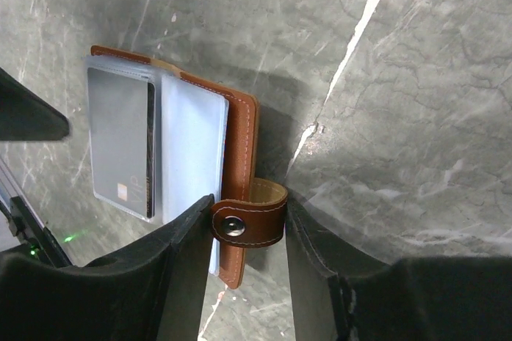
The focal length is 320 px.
Question: Looking at the image, how far left or right of the fingertips is the grey credit card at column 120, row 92? I need it in millimetres.
Answer: 75 left

Question: Side offset from my fingertips to the brown card holder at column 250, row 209? I need it in millimetres.
Answer: 1 right

Question: How far must the jaws travel forward to reach the level of the grey credit card? I need it in millimetres. Number only.
Answer: 66

